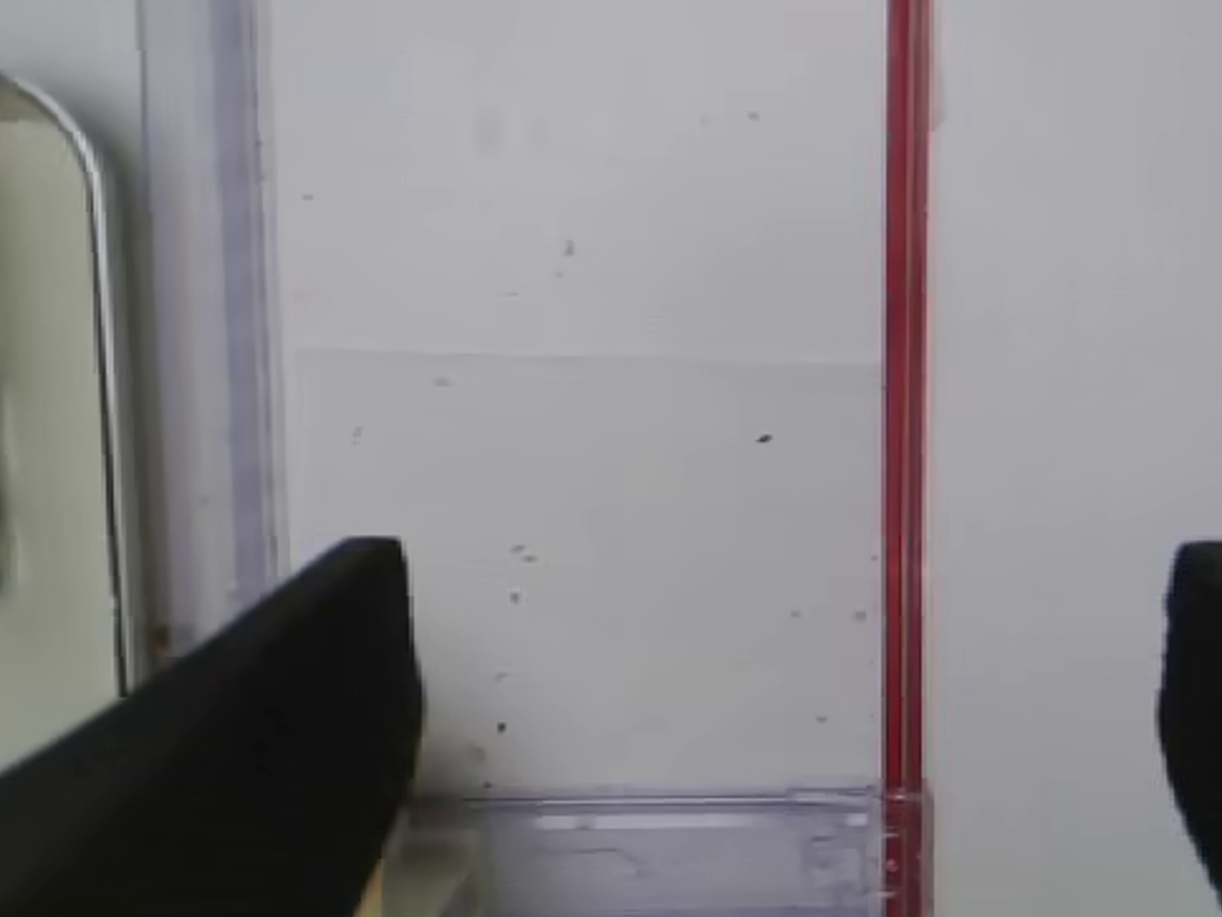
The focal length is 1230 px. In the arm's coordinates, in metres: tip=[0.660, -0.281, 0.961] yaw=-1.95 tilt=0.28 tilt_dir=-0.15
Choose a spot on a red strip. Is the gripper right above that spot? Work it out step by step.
Red strip: at (910, 362)
Where the gripper would land: (837, 350)
Gap right in the image ~ 0.019 m
Gap up in the image ~ -0.003 m
Image right, in the arm's axes = (cos(yaw), sin(yaw)) = (cos(-1.95), sin(-1.95)) = (-0.370, -0.929)
Image up, in the arm's axes = (-sin(yaw), cos(yaw)) = (0.929, -0.370)
Move = gap right * image right + gap up * image up = 0.019 * (-0.370, -0.929) + (-0.003) * (0.929, -0.370) = (-0.010, -0.017) m
Goal = tip + move = (0.660, -0.281) + (-0.010, -0.017) = (0.650, -0.298) m
Distance to move = sqrt((-0.010)**2 + (-0.017)**2) = 0.01972 m
Lined up (within 0.02 m)? 0.01972 < 0.02, so yes
